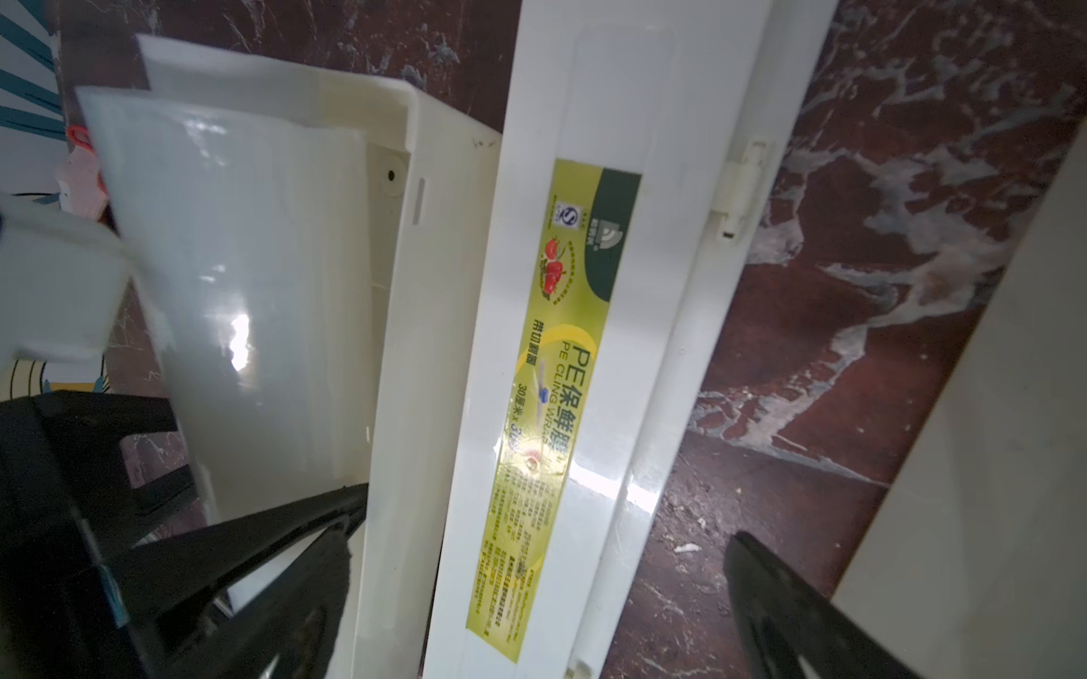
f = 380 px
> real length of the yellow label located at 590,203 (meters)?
0.210
